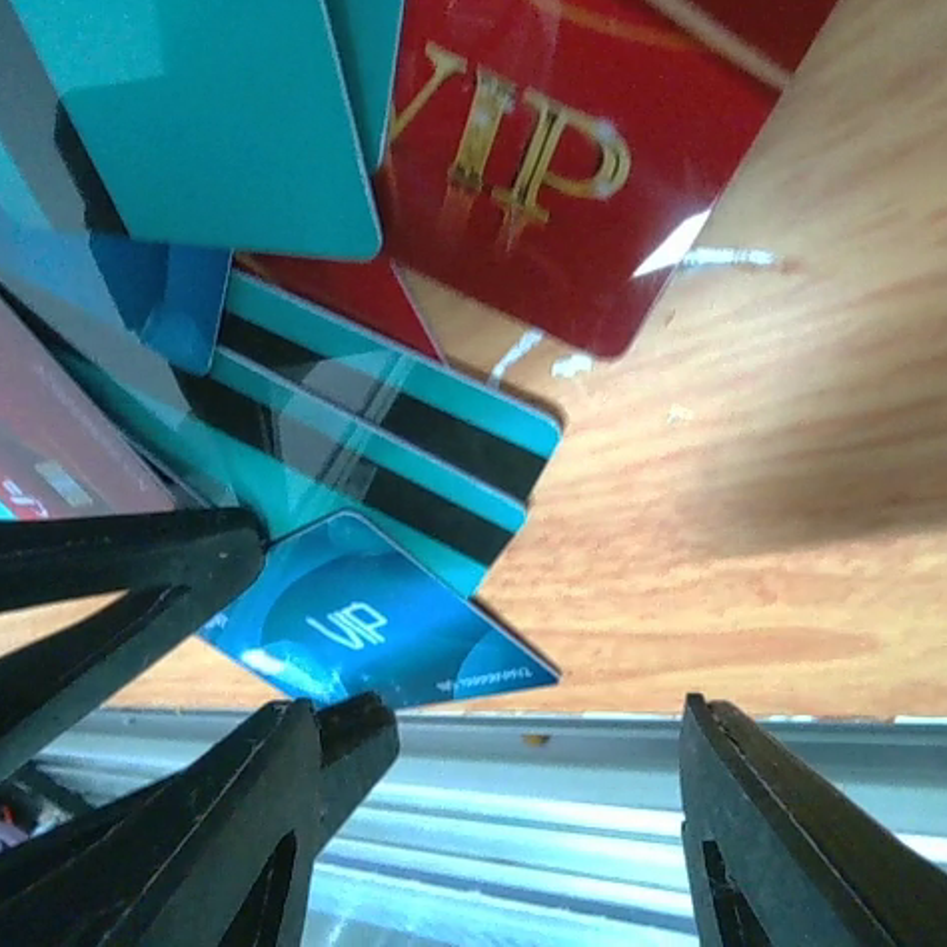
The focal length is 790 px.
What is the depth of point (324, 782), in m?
0.104
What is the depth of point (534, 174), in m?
0.077
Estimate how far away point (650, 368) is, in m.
0.089
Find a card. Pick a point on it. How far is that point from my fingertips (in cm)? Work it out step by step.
Where the fingertips would meet: at (498, 740), depth ≈ 9.5 cm
Card: at (448, 416), depth ≈ 10.5 cm
Forward = object depth - fingertip depth = 10.5 - 9.5 = 1.0 cm
Right of the fingertips ≈ -0.7 cm
Down from the fingertips ≈ -4.0 cm
Distance = √(forward² + right² + down²) = √(1.0² + (-0.7)² + (-4.0)²) = 4.2 cm
